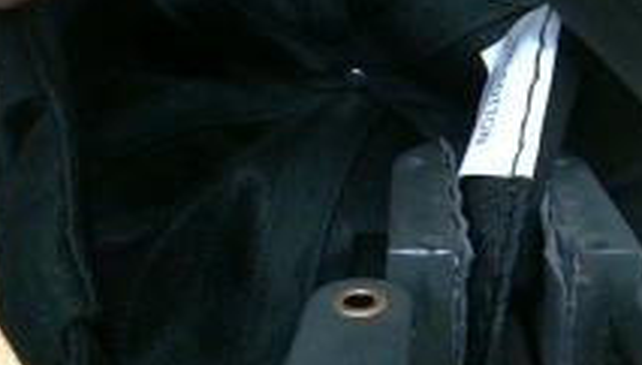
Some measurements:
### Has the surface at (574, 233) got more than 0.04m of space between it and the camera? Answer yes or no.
Yes

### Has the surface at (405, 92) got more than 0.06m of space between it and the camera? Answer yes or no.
Yes

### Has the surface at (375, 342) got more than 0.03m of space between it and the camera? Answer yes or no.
Yes

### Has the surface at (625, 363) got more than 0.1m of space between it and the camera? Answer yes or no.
No

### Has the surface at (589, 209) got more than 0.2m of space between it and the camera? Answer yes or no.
No

